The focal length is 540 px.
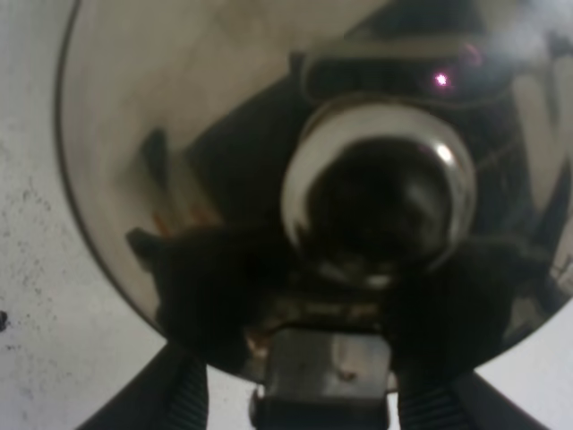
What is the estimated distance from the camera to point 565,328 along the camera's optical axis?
0.178m

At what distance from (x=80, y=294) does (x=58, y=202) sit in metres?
0.030

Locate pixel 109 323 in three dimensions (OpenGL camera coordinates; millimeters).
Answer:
(-57, -36, -178)

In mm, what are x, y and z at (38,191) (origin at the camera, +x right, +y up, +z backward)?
(-74, 6, -165)

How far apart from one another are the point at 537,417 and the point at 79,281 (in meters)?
0.160

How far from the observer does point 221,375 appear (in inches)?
7.26

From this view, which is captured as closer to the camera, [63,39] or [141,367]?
[63,39]

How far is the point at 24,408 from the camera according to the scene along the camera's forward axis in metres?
0.188

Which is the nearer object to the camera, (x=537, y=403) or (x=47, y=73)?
(x=47, y=73)

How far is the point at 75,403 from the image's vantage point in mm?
187

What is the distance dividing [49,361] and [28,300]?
0.023 metres

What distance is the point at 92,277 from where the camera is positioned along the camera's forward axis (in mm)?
173

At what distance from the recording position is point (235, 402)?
187mm

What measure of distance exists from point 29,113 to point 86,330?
0.231 feet

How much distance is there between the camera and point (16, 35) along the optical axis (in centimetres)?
15.2

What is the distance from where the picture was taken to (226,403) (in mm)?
187

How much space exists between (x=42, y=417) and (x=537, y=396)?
16.9cm

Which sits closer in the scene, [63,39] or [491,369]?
[63,39]

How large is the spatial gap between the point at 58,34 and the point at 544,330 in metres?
0.173

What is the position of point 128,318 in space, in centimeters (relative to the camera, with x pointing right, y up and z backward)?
(-5.1, -3.4, -17.8)

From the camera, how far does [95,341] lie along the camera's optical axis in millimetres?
180
